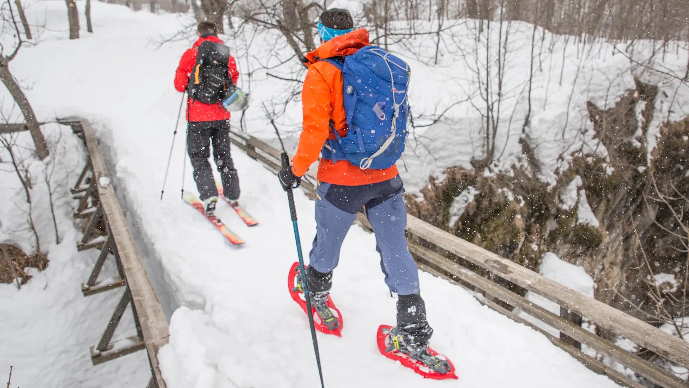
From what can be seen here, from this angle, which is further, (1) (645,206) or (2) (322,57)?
(1) (645,206)

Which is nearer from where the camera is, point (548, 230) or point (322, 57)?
point (322, 57)

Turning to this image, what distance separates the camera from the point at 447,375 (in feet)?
8.87

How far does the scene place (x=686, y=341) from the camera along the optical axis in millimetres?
2496

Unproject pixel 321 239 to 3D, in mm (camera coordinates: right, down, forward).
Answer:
(-168, 337, 2789)

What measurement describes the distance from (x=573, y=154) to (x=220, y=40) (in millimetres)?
9828

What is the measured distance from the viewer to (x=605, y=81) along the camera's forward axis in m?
11.3

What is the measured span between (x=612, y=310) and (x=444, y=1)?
18663 mm

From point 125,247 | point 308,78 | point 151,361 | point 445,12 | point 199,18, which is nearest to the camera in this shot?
point 308,78

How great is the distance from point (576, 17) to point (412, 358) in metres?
23.5

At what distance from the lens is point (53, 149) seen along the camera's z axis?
32.1 feet

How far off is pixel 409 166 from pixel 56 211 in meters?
9.34

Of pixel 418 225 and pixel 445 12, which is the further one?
pixel 445 12

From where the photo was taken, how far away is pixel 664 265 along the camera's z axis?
34.0 ft

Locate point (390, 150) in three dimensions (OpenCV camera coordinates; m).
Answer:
(0.29, -0.28, 2.42)

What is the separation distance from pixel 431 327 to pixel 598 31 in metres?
17.9

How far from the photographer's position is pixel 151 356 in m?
2.72

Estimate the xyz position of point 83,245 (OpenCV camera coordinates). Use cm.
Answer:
(-565, 112, 820)

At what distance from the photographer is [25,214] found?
9203 millimetres

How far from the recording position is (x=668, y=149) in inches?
406

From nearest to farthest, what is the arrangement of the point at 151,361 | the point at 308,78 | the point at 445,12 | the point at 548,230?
1. the point at 308,78
2. the point at 151,361
3. the point at 548,230
4. the point at 445,12

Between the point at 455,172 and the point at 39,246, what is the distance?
1071 centimetres

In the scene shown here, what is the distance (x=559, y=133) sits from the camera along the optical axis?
10.7m
